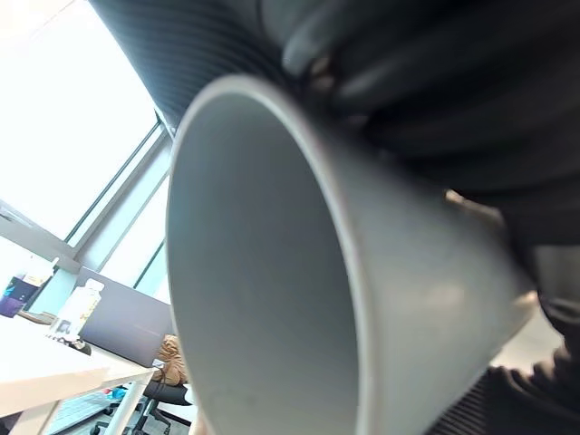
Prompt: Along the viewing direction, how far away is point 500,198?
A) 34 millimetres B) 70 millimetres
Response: B

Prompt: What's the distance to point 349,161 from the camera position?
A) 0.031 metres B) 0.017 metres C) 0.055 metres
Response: C

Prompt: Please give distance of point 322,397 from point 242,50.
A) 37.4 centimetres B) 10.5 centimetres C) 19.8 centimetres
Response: B

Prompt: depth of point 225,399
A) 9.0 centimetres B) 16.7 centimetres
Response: A

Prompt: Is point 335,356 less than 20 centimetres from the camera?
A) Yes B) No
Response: A

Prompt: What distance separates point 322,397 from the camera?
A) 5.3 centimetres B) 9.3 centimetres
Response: B

